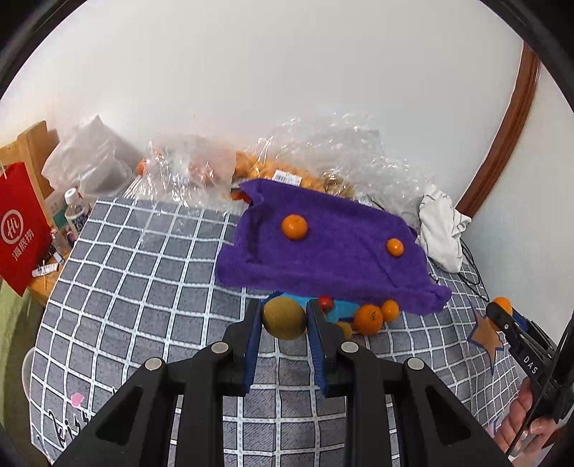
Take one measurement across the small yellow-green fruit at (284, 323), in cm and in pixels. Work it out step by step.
Actual size ≈ 2.3 cm
Opposite edges: (284, 296), (284, 339)
Apparent size = 339 - 296 = 43 px
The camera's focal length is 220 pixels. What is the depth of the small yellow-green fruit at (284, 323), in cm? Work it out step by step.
Distance = focal length * actual size / apparent size = 220 * 2.3 / 43 = 11.8 cm
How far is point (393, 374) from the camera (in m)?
0.07
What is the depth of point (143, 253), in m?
0.27
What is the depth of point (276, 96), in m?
0.40
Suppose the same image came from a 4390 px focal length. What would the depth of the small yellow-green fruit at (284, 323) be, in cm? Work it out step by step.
Distance = focal length * actual size / apparent size = 4390 * 2.3 / 43 = 234.8 cm
